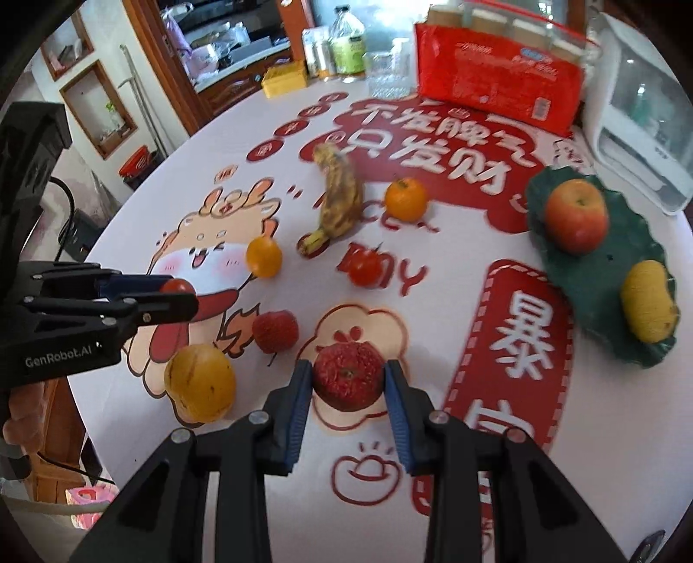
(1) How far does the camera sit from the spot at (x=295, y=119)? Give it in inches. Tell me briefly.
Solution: Looks like 14.6 in.
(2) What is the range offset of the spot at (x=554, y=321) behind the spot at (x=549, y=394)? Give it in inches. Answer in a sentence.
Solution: The gap is 0.9 in.
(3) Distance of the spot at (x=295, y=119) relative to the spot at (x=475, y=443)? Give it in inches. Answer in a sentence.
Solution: They're about 18.9 in apart.
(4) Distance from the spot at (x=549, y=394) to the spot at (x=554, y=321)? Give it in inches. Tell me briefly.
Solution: About 2.3 in.
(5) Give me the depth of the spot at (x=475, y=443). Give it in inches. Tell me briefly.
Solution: 2.7 in, roughly.
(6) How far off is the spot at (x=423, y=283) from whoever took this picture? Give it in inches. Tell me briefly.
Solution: Somewhere near 7.8 in.
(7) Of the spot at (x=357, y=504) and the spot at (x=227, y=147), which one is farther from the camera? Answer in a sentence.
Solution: The spot at (x=227, y=147), it's more distant.
